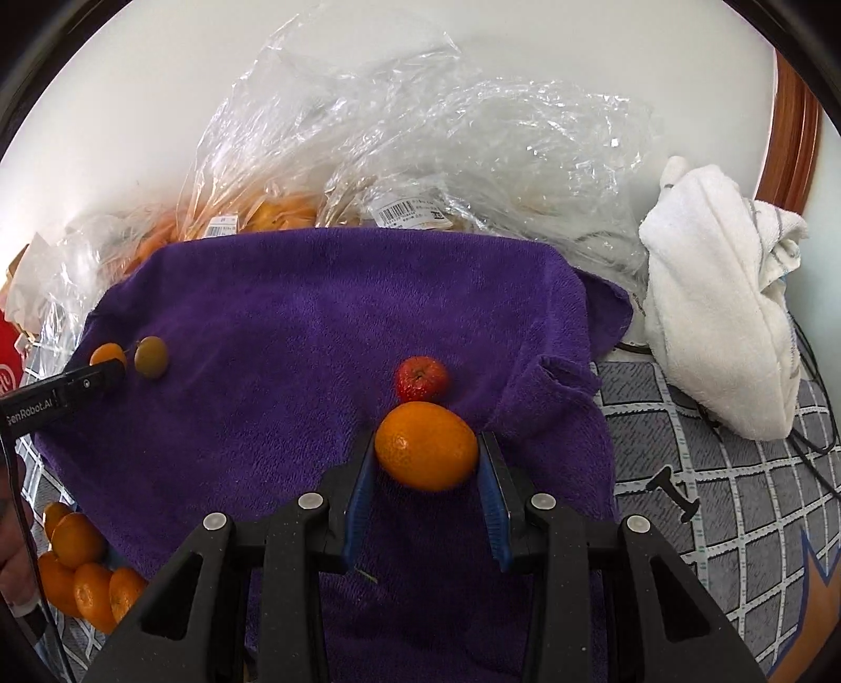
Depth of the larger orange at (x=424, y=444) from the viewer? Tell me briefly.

Looks like 103 mm.

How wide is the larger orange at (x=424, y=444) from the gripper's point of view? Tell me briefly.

That'd be about 35 mm.

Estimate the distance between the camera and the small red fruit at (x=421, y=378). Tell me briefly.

The small red fruit at (x=421, y=378) sits about 132 mm away.

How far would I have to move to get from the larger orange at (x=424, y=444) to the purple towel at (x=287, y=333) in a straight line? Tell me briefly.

approx 115 mm

